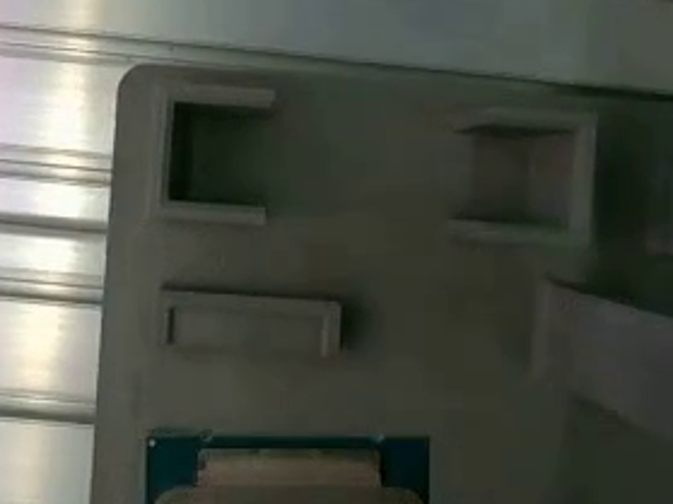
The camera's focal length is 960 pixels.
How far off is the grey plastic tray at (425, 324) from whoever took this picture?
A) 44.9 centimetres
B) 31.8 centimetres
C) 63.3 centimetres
B
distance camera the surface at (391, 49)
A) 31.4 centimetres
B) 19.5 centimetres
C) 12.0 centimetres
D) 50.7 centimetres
A
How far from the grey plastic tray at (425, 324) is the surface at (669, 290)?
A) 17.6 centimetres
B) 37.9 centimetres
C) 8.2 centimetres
C
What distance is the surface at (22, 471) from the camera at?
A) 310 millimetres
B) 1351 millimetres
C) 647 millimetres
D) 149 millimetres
A
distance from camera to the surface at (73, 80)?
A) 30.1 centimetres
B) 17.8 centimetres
A
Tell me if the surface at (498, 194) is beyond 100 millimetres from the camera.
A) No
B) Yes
B
